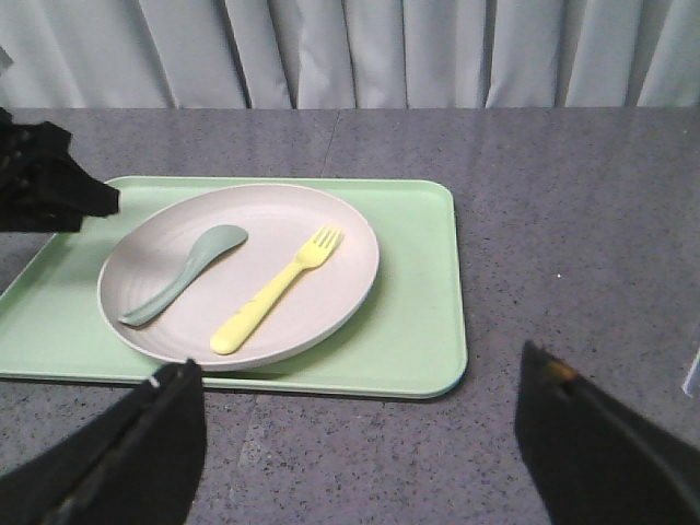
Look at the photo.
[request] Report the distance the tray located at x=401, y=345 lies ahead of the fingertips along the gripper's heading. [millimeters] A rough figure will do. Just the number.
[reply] 252
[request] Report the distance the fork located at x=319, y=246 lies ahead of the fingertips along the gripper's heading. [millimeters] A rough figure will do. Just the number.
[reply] 360
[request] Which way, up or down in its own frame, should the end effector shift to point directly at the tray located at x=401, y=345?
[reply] down
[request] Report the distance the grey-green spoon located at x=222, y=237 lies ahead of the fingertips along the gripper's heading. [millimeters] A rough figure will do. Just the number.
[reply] 362
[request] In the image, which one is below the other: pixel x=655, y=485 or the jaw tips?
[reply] pixel x=655, y=485
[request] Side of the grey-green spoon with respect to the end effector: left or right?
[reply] left
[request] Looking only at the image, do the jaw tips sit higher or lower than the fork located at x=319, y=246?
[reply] lower
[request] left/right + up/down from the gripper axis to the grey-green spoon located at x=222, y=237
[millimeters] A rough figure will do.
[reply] left 118, down 90
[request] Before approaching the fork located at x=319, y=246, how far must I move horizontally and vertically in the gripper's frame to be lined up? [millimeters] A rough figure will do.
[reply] left 30, down 98
